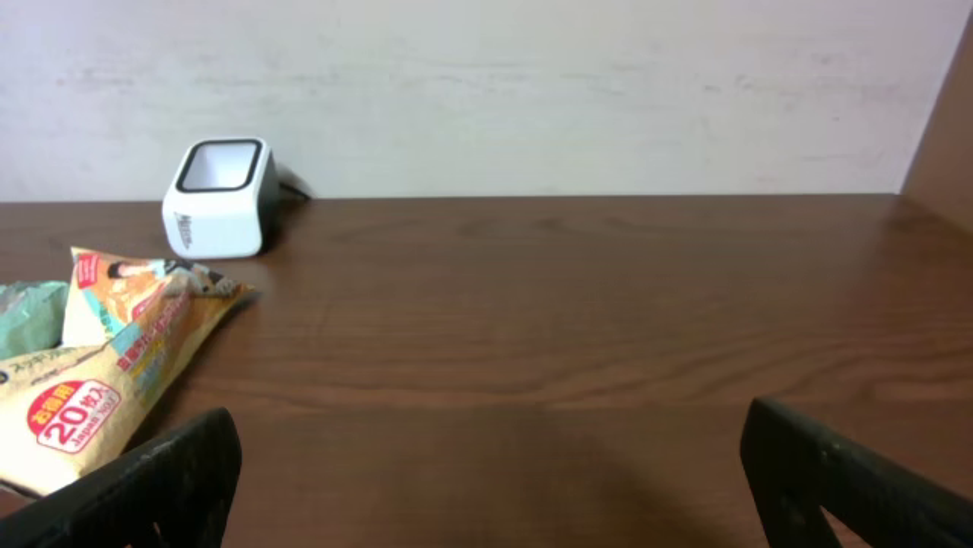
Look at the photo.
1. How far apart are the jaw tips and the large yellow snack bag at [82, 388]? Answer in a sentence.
The gap from the gripper tips to the large yellow snack bag is around 0.275 m.
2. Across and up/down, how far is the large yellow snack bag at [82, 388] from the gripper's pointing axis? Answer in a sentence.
To center the large yellow snack bag at [82, 388] on the tool axis, the gripper moves 0.217 m left and 0.096 m down.
